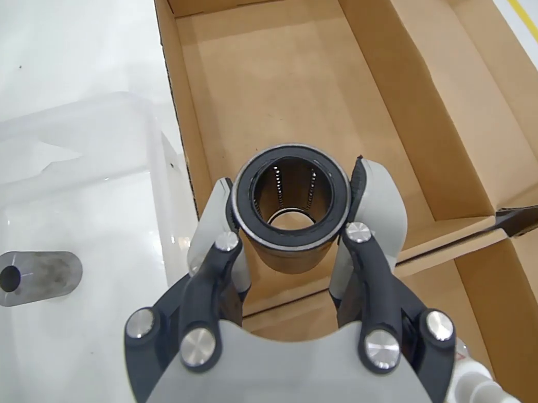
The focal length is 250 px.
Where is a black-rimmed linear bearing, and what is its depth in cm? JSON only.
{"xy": [288, 253], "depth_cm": 9.8}
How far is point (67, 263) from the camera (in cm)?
19.4
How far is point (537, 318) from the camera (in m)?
0.168
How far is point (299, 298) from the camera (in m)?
0.158
